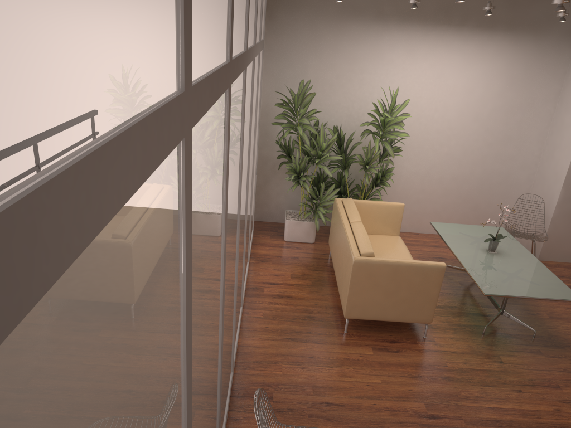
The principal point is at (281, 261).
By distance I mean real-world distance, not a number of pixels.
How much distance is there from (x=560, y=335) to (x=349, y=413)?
2693 millimetres

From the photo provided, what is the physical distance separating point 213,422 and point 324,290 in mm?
3180

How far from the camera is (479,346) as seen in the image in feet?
15.6

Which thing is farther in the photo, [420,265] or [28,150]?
[420,265]

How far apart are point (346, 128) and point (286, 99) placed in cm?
90

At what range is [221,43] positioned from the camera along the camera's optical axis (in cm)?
171

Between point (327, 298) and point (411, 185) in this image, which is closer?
point (327, 298)

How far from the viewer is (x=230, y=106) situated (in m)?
2.15

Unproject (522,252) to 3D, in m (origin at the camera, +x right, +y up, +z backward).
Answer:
(2.70, 0.11, -5.54)

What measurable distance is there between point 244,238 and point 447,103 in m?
3.85

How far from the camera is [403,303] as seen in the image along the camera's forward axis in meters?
4.64

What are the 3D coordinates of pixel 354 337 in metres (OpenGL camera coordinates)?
(0.70, -0.73, -4.72)

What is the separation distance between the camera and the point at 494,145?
684 cm

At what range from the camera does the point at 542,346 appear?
15.9 ft

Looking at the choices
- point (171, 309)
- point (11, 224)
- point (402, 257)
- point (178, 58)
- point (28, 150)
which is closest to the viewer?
point (11, 224)

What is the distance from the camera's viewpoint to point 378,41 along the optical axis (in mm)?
6273

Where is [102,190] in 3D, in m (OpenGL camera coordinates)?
(-0.22, 0.09, -0.59)

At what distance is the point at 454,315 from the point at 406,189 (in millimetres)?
2461

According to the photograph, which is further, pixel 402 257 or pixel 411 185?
pixel 411 185

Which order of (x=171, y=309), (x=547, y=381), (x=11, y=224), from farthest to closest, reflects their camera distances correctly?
(x=547, y=381) → (x=171, y=309) → (x=11, y=224)

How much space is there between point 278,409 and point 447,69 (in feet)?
16.4

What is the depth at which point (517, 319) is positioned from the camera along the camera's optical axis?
5.05m

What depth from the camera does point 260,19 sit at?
4.46 m
